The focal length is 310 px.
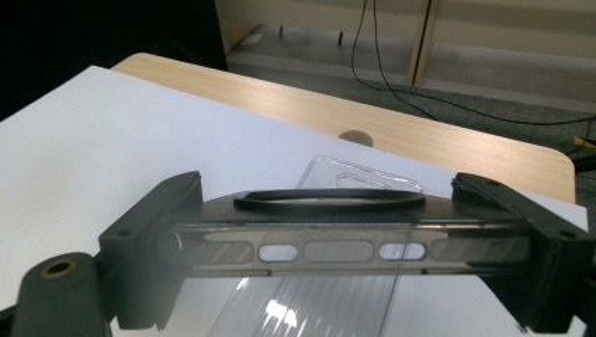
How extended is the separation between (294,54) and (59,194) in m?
1.719

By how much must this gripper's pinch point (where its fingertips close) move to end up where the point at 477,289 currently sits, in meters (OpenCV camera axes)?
(0.146, 0.099, 0.148)

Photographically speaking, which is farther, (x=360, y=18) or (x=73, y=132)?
(x=360, y=18)

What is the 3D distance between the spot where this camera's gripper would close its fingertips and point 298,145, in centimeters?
28.7

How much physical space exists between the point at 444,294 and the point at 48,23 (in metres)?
1.362

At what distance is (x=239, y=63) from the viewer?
6.308ft

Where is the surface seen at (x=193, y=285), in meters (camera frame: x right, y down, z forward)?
(-0.098, 0.112, 0.288)

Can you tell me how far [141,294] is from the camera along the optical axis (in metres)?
0.064

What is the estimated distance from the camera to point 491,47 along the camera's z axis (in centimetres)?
125.4

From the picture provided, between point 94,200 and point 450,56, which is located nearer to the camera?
point 94,200

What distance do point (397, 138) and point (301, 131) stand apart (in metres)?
0.131

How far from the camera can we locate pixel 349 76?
5.548 feet

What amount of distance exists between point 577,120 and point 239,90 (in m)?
1.515

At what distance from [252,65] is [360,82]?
0.686 meters

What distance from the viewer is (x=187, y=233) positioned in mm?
65

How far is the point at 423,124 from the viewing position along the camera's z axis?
16.86 inches

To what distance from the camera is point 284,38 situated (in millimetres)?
2047

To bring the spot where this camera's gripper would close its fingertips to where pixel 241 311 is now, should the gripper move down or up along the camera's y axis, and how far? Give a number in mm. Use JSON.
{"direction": "down", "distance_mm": 120}

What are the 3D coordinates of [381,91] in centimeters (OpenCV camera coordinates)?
(43.4, -39.0, 157.2)

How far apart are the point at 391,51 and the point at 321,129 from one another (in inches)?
61.75

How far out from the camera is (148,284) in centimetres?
6.4

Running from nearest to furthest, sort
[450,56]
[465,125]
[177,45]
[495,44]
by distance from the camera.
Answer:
[495,44], [465,125], [177,45], [450,56]

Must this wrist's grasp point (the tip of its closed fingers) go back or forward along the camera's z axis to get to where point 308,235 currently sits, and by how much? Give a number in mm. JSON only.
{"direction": "back", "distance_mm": 47}

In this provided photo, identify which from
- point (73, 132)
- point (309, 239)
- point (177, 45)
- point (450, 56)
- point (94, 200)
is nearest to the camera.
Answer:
point (309, 239)

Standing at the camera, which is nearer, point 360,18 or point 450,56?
point 360,18

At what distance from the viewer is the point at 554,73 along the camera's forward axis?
150.1cm

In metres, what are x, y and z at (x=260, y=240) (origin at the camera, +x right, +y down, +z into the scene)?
(-0.008, 0.016, 0.066)
